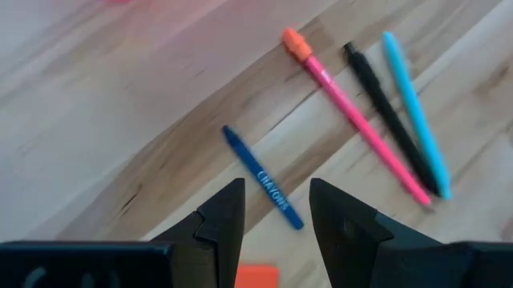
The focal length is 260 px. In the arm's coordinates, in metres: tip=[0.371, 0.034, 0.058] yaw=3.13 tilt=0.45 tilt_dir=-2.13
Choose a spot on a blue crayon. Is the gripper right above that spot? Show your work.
Blue crayon: pixel (261, 177)
Going straight down, the gripper lands at: (247, 177)
Gap right in the picture ≈ 0.009 m
Gap up in the picture ≈ 0.000 m
Picture right, in the arm's axes = (cos(yaw), sin(yaw)) = (cos(3.13), sin(3.13)) = (-1.000, 0.012)
Picture up, in the arm's axes = (-sin(yaw), cos(yaw)) = (-0.012, -1.000)
Move = gap right × picture right + gap up × picture up = 0.009 × (-1.000, 0.012) + 0.000 × (-0.012, -1.000) = (-0.009, 0.000) m
New position = tip + move = (0.371, 0.034) + (-0.009, 0.000) = (0.362, 0.034) m
Length of the move = √((-0.009)² + 0.000²) = 0.009 m
Lined up (within 0.02 m)? 0.009 < 0.02, so yes
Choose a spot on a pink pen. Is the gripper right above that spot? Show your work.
Pink pen: pixel (357, 112)
Going straight down, the gripper lands at: (247, 177)
Gap right in the picture ≈ 0.082 m
Gap up in the picture ≈ 0.047 m
Picture right, in the arm's axes = (cos(yaw), sin(yaw)) = (cos(3.13), sin(3.13)) = (-1.000, 0.012)
Picture up, in the arm's axes = (-sin(yaw), cos(yaw)) = (-0.012, -1.000)
Move = gap right × picture right + gap up × picture up = 0.082 × (-1.000, 0.012) + 0.047 × (-0.012, -1.000) = (-0.083, -0.046) m
New position = tip + move = (0.371, 0.034) + (-0.083, -0.046) = (0.288, -0.012) m
Length of the move = √((-0.083)² + (-0.046)²) = 0.095 m
Lined up (within 0.02 m)? 0.095 ≥ 0.02, so no
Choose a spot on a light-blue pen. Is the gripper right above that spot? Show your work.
Light-blue pen: pixel (415, 112)
Going straight down, the gripper lands at: (247, 177)
Gap right in the picture ≈ 0.136 m
Gap up in the picture ≈ 0.050 m
Picture right, in the arm's axes = (cos(yaw), sin(yaw)) = (cos(3.13), sin(3.13)) = (-1.000, 0.012)
Picture up, in the arm's axes = (-sin(yaw), cos(yaw)) = (-0.012, -1.000)
Move = gap right × picture right + gap up × picture up = 0.136 × (-1.000, 0.012) + 0.050 × (-0.012, -1.000) = (-0.137, -0.048) m
New position = tip + move = (0.371, 0.034) + (-0.137, -0.048) = (0.234, -0.014) m
Length of the move = √((-0.137)² + (-0.048)²) = 0.145 m
Lined up (within 0.02 m)? 0.145 ≥ 0.02, so no
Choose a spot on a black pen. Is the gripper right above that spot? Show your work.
Black pen: pixel (390, 112)
Going straight down, the gripper lands at: (247, 177)
Gap right in the picture ≈ 0.111 m
Gap up in the picture ≈ 0.048 m
Picture right, in the arm's axes = (cos(yaw), sin(yaw)) = (cos(3.13), sin(3.13)) = (-1.000, 0.012)
Picture up, in the arm's axes = (-sin(yaw), cos(yaw)) = (-0.012, -1.000)
Move = gap right × picture right + gap up × picture up = 0.111 × (-1.000, 0.012) + 0.048 × (-0.012, -1.000) = (-0.112, -0.047) m
New position = tip + move = (0.371, 0.034) + (-0.112, -0.047) = (0.259, -0.013) m
Length of the move = √((-0.112)² + (-0.047)²) = 0.121 m
Lined up (within 0.02 m)? 0.121 ≥ 0.02, so no
